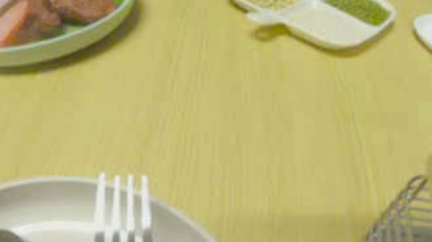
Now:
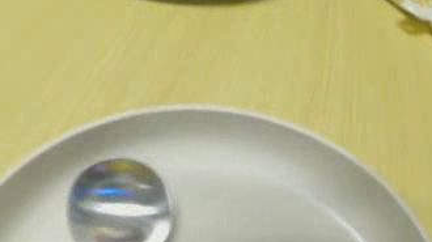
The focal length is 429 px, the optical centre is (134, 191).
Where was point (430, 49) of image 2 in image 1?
[285, 51]
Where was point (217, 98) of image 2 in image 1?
[67, 158]
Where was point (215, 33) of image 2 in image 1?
[66, 94]
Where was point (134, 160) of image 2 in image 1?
[0, 229]
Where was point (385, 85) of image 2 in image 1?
[229, 106]
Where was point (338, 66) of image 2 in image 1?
[180, 98]
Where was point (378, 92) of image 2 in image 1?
[221, 114]
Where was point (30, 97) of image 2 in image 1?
out of view
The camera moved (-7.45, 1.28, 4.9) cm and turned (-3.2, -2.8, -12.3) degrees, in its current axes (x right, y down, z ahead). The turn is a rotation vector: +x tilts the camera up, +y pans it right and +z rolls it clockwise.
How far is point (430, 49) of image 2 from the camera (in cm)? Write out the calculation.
Match in image 1: (285, 51)
Lens distortion: too large to triangulate
Estimated depth ≈ 28.6 cm
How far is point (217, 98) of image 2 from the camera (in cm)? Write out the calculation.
Match in image 1: (67, 158)
Lens distortion: too large to triangulate
Estimated depth ≈ 25.1 cm
